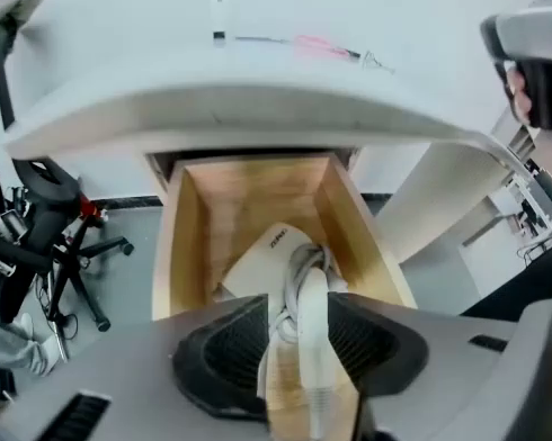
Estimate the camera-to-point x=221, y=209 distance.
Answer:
27 cm
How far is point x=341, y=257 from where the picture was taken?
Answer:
22 cm
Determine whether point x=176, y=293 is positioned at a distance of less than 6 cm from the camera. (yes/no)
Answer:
no
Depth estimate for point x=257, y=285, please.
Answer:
19 cm
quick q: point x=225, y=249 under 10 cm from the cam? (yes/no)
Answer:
no
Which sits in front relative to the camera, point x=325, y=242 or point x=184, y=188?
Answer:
point x=184, y=188
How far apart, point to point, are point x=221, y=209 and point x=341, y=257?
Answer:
20 cm
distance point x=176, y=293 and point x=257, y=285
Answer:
9 cm
